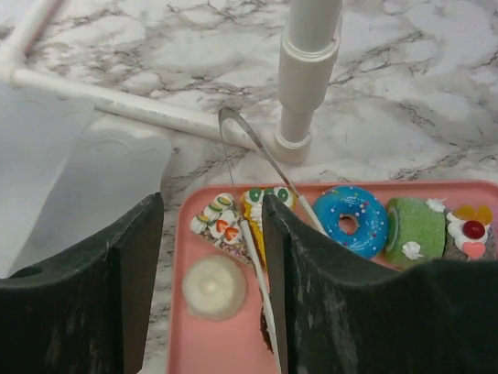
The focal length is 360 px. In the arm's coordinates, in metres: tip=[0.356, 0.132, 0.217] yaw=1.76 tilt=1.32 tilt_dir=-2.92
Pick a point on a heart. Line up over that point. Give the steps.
Heart: pixel (473, 249)
Where the gripper would land: (251, 265)
Gap right in the picture ≈ 0.165 m
Gap up in the picture ≈ 0.002 m
Picture right, in the arm's axes = (cos(yaw), sin(yaw)) = (cos(1.76), sin(1.76)) = (-0.188, 0.982)
Picture up, in the arm's axes = (-sin(yaw), cos(yaw)) = (-0.982, -0.188)
Move = gap right × picture right + gap up × picture up = 0.165 × (-0.188, 0.982) + 0.002 × (-0.982, -0.188) = (-0.033, 0.162) m
Target = tip + move = (0.356, 0.132) + (-0.033, 0.162) = (0.323, 0.294) m
Distance to move = √((-0.033)² + 0.162²) = 0.165 m
Lined up before moving (within 0.02 m)? 0.165 ≥ 0.02, so no
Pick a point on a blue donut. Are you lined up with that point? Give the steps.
Blue donut: pixel (351, 202)
Where the gripper would land: (251, 265)
Gap right in the picture ≈ 0.089 m
Gap up in the picture ≈ 0.049 m
Picture right, in the arm's axes = (cos(yaw), sin(yaw)) = (cos(1.76), sin(1.76)) = (-0.188, 0.982)
Picture up, in the arm's axes = (-sin(yaw), cos(yaw)) = (-0.982, -0.188)
Move = gap right × picture right + gap up × picture up = 0.089 × (-0.188, 0.982) + 0.049 × (-0.982, -0.188) = (-0.065, 0.078) m
Target = tip + move = (0.356, 0.132) + (-0.065, 0.078) = (0.291, 0.210) m
Distance to move = √((-0.065)² + 0.078²) = 0.102 m
Lined up (within 0.02 m)? 0.102 ≥ 0.02, so no
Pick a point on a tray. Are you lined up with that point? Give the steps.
Tray: pixel (227, 346)
Where the gripper would land: (251, 265)
Gap right in the picture ≈ -0.026 m
Gap up in the picture ≈ -0.062 m
Picture right, in the arm's axes = (cos(yaw), sin(yaw)) = (cos(1.76), sin(1.76)) = (-0.188, 0.982)
Picture up, in the arm's axes = (-sin(yaw), cos(yaw)) = (-0.982, -0.188)
Move = gap right × picture right + gap up × picture up = -0.026 × (-0.188, 0.982) + (-0.062) × (-0.982, -0.188) = (0.066, -0.014) m
Target = tip + move = (0.356, 0.132) + (0.066, -0.014) = (0.422, 0.118) m
Distance to move = √(0.066² + (-0.014)²) = 0.067 m
Lined up (within 0.02 m)? 0.067 ≥ 0.02, so no
